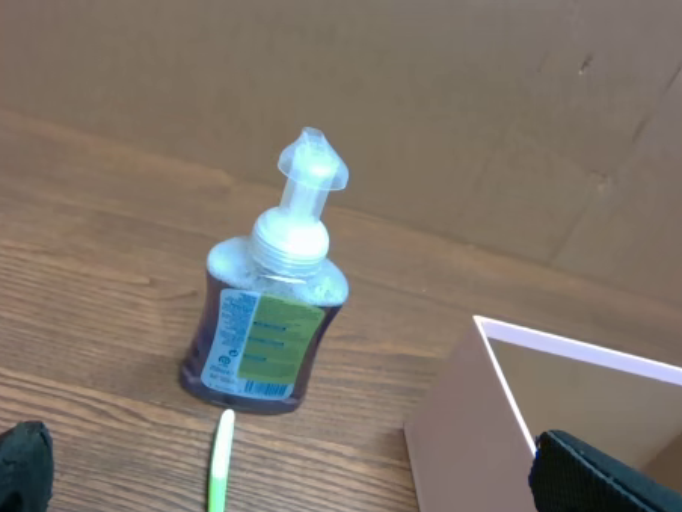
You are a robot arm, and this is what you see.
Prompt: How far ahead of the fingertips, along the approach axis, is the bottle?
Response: 15.8 centimeters.

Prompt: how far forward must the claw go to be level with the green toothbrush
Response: 14.5 centimeters.

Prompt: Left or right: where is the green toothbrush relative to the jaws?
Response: Left.

